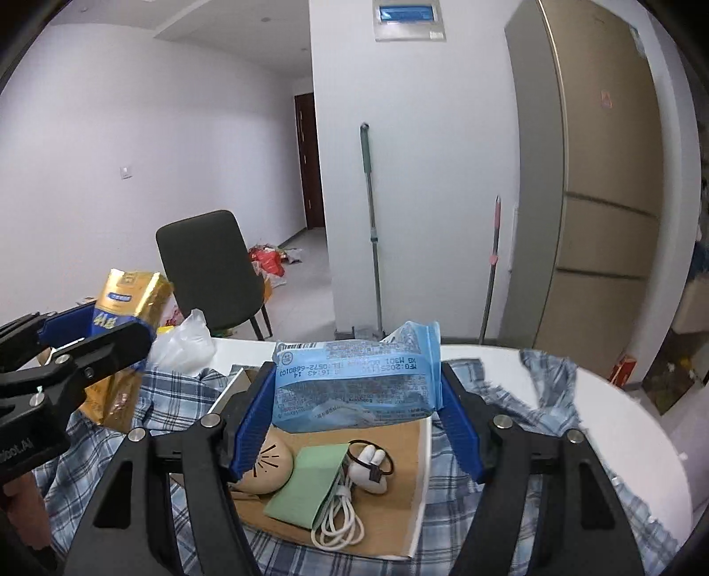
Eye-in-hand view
- I need to know: is the light blue wipes pack located at <356, 376> nearer the camera than the blue checked cloth located at <447, 509> is? Reply YES or NO.
- YES.
- I need to know: is the point at <556, 364> nearer the camera than the beige round cushion located at <265, 469> is? Reply YES or NO.
- NO.
- I need to know: is the shallow cardboard tray located at <403, 500> nearer the camera than the point at <394, 363> is? Reply YES or NO.
- NO.
- I need to know: is the point at <509, 117> nearer the camera than the green pouch located at <305, 482> is? Reply YES or NO.
- NO.
- I need to know: is the point at <280, 299> nearer the camera than the point at <461, 306> is? Reply YES or NO.
- NO.
- I need to know: is the point at <277, 228> nearer the camera than the point at <326, 191> is? Reply YES or NO.
- NO.
